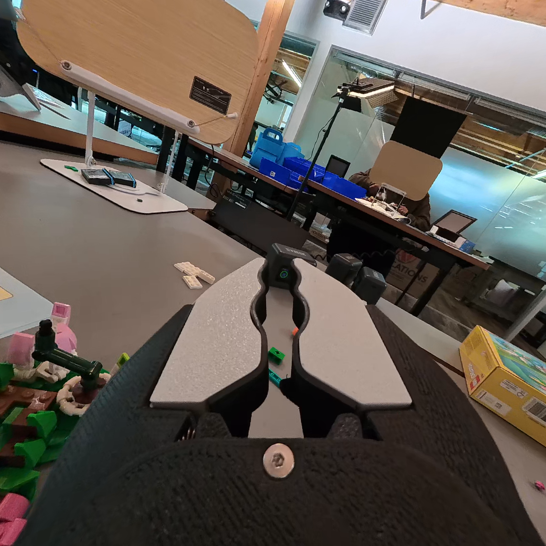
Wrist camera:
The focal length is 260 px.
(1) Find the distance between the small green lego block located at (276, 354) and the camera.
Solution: Maybe 26.7 centimeters.
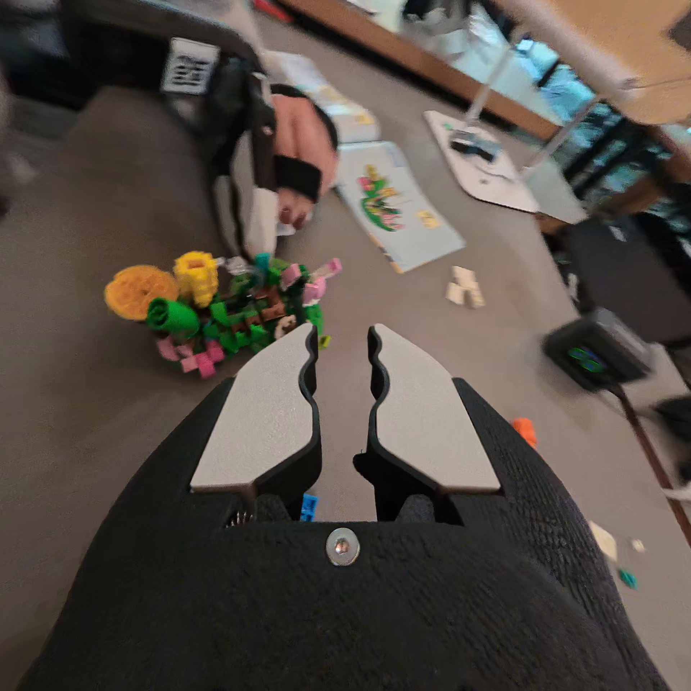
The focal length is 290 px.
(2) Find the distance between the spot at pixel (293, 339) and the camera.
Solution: Maybe 11.3 centimeters.
